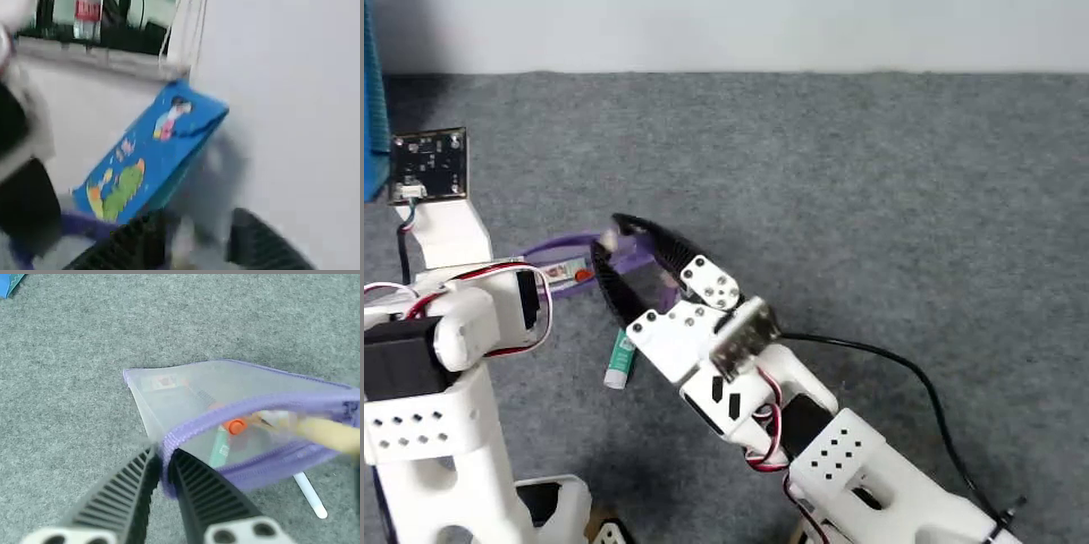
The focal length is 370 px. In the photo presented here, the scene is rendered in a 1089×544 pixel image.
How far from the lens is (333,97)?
1.514ft

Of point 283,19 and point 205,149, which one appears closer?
point 283,19

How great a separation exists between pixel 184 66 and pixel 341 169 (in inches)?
12.57

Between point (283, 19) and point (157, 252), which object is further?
point (283, 19)

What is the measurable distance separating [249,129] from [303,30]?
15.4cm

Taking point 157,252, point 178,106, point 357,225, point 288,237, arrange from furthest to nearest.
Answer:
point 178,106
point 288,237
point 357,225
point 157,252

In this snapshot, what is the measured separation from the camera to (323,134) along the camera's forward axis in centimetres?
46.8

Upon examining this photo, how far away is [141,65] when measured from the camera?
70.6 cm

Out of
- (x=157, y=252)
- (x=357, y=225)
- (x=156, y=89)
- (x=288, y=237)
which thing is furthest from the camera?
(x=156, y=89)

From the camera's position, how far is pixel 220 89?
0.60m

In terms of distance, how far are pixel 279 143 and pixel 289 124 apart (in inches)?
1.21

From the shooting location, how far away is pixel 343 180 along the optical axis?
447mm

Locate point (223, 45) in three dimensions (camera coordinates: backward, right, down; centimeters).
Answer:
(-60.4, 7.0, -14.4)

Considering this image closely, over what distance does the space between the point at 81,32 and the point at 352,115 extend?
0.74 metres

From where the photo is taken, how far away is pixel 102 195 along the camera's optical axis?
1.922 feet

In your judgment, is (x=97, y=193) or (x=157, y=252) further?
(x=97, y=193)

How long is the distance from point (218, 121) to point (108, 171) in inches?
8.51

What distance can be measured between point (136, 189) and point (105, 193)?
0.07 metres

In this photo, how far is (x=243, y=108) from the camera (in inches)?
22.20

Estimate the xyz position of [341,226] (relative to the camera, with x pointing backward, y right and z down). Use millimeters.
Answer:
(-449, 197, 112)

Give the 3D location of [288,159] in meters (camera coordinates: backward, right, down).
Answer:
(-0.503, 0.147, 0.034)

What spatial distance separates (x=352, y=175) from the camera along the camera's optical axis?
0.44m

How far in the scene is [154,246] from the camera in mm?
108
